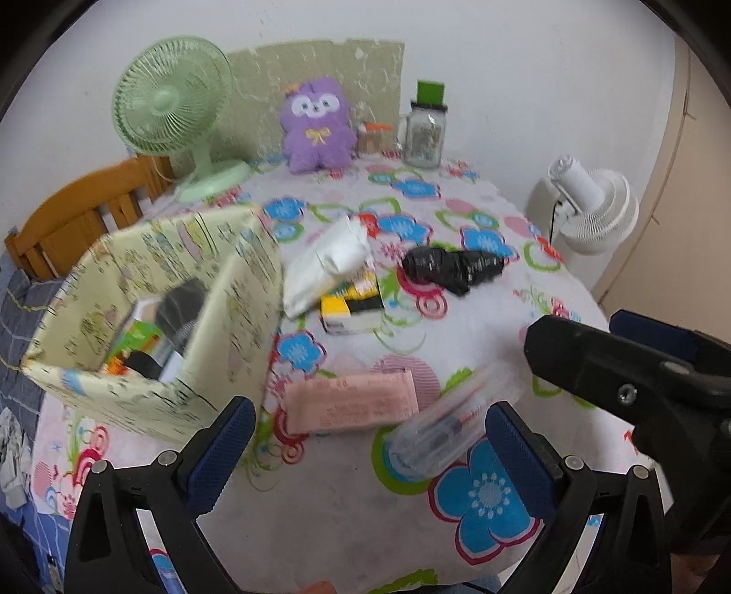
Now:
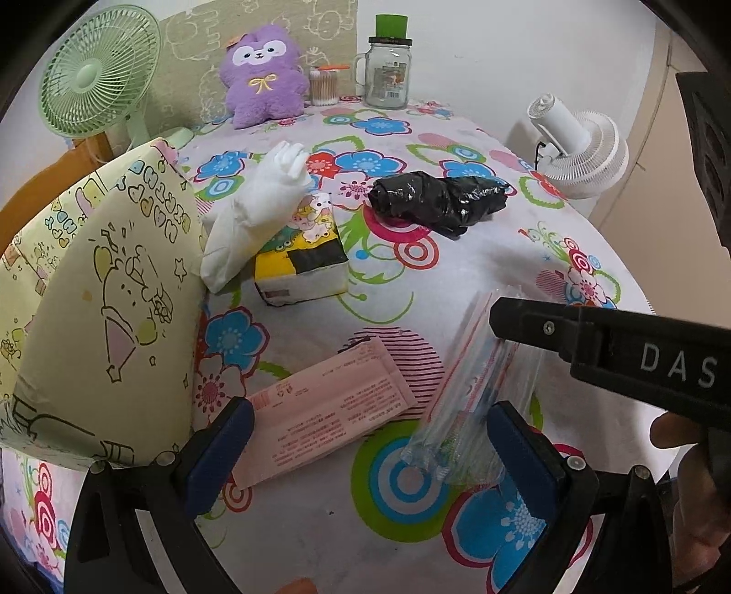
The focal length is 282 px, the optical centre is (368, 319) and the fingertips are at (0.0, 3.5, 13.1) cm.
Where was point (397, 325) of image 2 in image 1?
[412, 356]
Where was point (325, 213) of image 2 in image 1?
[371, 272]
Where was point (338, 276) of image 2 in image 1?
[376, 318]
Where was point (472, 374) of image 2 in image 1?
[458, 392]
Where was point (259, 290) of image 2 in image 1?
[322, 322]
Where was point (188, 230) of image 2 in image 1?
[274, 281]
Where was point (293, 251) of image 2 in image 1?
[349, 300]
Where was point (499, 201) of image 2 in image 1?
[496, 270]
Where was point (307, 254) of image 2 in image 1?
[358, 303]
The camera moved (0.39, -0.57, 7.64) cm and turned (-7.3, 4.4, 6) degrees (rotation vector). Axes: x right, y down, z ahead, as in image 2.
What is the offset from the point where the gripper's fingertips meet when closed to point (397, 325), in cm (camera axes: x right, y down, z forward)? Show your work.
In image 1: (412, 356)
Lens distortion: too large to triangulate
Estimated depth ~ 15.1 cm
Right of the camera = (x - centre x) * depth / focal length = (397 - 368) * 15.1 / 282 = 1.6 cm
Down from the camera = (y - centre y) * depth / focal length = (325 - 319) * 15.1 / 282 = 0.3 cm
Offset = (right, down, depth) - fingertips = (1.6, 0.3, 15.1) - (0.0, 3.5, 13.1) = (1.6, -3.2, 2.0) cm
Would the fingertips close on that exact spot? no
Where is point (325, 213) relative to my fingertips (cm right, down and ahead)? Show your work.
In image 1: (371, 272)
Lens distortion: too large to triangulate
Estimated depth ~ 16.5 cm
Right of the camera ~ -2.6 cm
Down from the camera ~ -6.6 cm
Offset = (right, down, depth) - fingertips = (-2.6, -6.6, 16.5) - (0.0, 3.5, 13.1) = (-2.6, -10.1, 3.4) cm
Would the fingertips close on that exact spot? no
